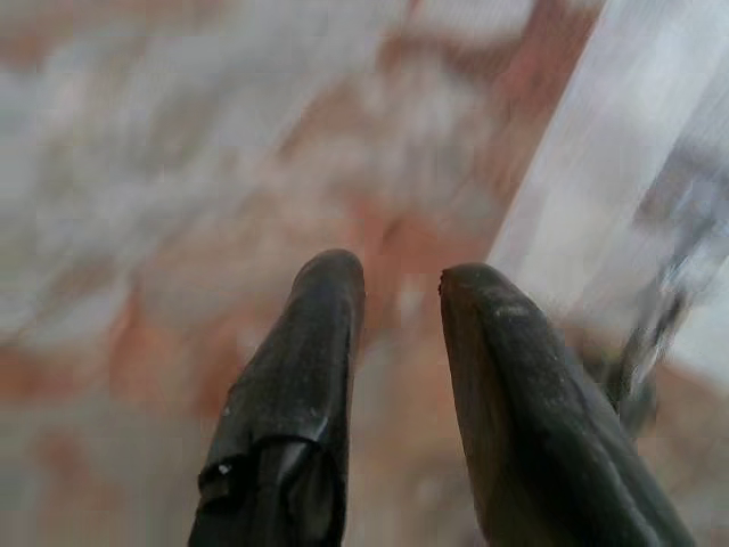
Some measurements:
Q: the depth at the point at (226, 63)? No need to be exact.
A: 4 in
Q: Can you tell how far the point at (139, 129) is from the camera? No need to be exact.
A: 5 in
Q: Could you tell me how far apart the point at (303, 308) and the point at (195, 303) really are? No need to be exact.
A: 3 in
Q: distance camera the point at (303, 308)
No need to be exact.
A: 3 in
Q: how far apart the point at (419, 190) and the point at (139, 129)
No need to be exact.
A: 3 in
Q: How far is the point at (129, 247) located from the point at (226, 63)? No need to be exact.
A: 2 in
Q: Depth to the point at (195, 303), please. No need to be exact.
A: 5 in
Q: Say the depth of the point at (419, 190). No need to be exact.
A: 5 in
